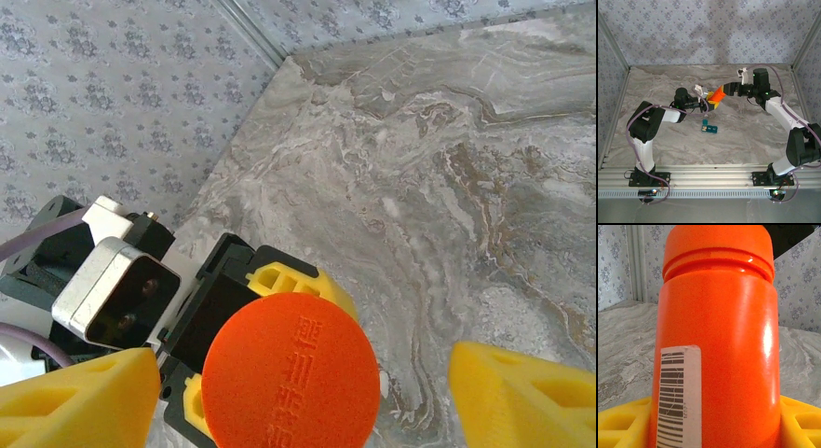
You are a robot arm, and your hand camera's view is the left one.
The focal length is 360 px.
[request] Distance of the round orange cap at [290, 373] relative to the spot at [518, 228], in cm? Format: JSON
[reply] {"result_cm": 27.6}
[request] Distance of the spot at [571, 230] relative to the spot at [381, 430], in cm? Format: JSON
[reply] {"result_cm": 21.5}
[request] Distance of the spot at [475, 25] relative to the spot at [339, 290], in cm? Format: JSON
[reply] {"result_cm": 42.7}
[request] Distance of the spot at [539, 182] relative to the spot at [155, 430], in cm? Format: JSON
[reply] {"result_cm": 52.3}
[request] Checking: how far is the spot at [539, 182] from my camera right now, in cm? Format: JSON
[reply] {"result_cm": 30.7}
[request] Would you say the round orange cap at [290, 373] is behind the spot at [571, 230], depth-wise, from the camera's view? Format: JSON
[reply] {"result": false}
